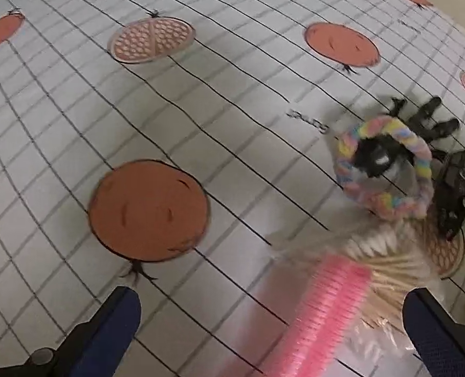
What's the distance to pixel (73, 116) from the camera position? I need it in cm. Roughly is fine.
Pixel (73, 116) lies at roughly 20 centimetres from the camera.
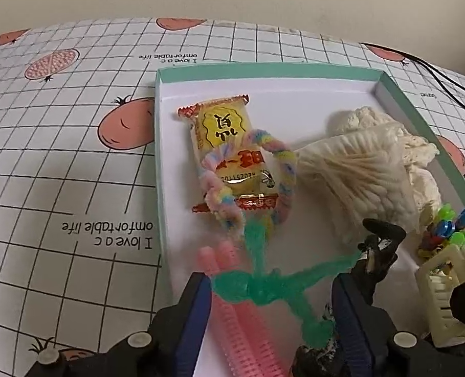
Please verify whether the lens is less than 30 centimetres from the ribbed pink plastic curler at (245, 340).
Yes
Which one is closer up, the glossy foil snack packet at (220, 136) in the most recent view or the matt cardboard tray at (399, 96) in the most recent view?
The glossy foil snack packet at (220, 136) in the most recent view and the matt cardboard tray at (399, 96) in the most recent view differ in depth, and the closer of them is the glossy foil snack packet.
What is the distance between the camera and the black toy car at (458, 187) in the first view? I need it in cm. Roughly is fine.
Relative to the camera, the black toy car at (458, 187) in the first view sits at a depth of 16 centimetres.
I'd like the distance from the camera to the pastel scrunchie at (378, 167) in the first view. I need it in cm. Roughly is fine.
Looking through the camera, the pastel scrunchie at (378, 167) in the first view is about 17 centimetres away.
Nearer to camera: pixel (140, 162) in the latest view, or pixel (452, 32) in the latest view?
The nearer to the camera, of pixel (140, 162) in the latest view and pixel (452, 32) in the latest view, is pixel (140, 162) in the latest view.
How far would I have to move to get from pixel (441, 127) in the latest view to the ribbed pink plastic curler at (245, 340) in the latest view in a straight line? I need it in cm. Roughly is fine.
distance from pixel (441, 127) in the latest view to the ribbed pink plastic curler at (245, 340) in the latest view is roughly 31 centimetres
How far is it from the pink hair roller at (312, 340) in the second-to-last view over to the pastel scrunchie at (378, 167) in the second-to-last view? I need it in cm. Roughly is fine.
Straight-line distance, the pink hair roller at (312, 340) in the second-to-last view to the pastel scrunchie at (378, 167) in the second-to-last view: 11 centimetres.
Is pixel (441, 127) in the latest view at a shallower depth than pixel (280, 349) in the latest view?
No
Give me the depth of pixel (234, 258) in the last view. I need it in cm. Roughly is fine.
Seen from the camera, pixel (234, 258) in the last view lies at a depth of 16 centimetres.
